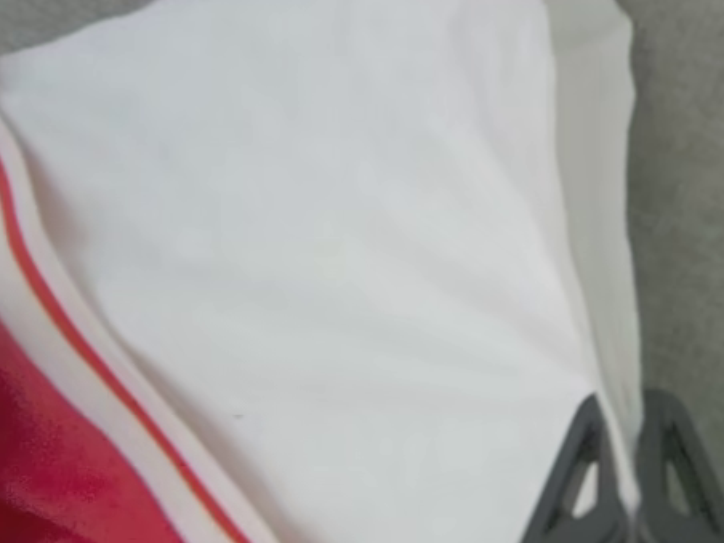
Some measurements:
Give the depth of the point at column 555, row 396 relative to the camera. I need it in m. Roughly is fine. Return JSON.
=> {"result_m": 0.12}
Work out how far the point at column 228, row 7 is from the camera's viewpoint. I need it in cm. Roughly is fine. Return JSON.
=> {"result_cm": 16}
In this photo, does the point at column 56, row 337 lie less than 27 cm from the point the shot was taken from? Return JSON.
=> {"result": true}
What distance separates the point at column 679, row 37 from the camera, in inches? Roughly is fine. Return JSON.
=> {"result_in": 5}
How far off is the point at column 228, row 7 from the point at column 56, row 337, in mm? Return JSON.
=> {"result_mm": 66}
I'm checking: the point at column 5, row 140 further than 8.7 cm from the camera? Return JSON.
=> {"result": true}
